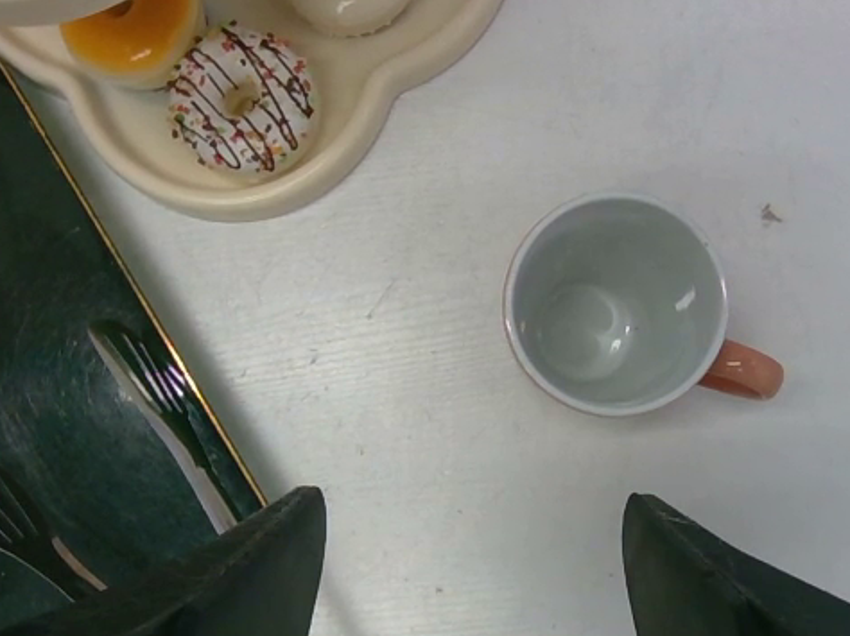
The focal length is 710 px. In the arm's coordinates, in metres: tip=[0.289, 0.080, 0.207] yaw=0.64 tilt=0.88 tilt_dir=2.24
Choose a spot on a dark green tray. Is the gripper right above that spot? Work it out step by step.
Dark green tray: at (17, 266)
Where the gripper would land: (488, 458)
Offset right in the image ≈ -0.241 m
Offset up in the image ≈ 0.096 m
Image right, in the arm's axes = (cos(yaw), sin(yaw)) = (cos(0.64), sin(0.64)) = (0.802, 0.597)
Image up, in the arm's axes = (-sin(yaw), cos(yaw)) = (-0.597, 0.802)
Move = offset right × image right + offset up × image up = -0.241 × (0.802, 0.597) + 0.096 × (-0.597, 0.802) = (-0.251, -0.067) m
New position = tip + move = (0.289, 0.080) + (-0.251, -0.067) = (0.038, 0.013) m
Distance to move = √((-0.251)² + (-0.067)²) = 0.260 m
Lined up (within 0.02 m)? 0.260 ≥ 0.02, so no
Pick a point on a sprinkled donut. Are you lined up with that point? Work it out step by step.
Sprinkled donut: at (241, 104)
Where the gripper would land: (488, 458)
Offset right in the image ≈ -0.117 m
Offset up in the image ≈ 0.166 m
Image right, in the arm's axes = (cos(yaw), sin(yaw)) = (cos(0.64), sin(0.64)) = (0.802, 0.597)
Image up, in the arm's axes = (-sin(yaw), cos(yaw)) = (-0.597, 0.802)
Move = offset right × image right + offset up × image up = -0.117 × (0.802, 0.597) + 0.166 × (-0.597, 0.802) = (-0.193, 0.063) m
New position = tip + move = (0.289, 0.080) + (-0.193, 0.063) = (0.096, 0.143) m
Distance to move = √((-0.193)² + 0.063²) = 0.203 m
Lined up (within 0.02 m)? 0.203 ≥ 0.02, so no
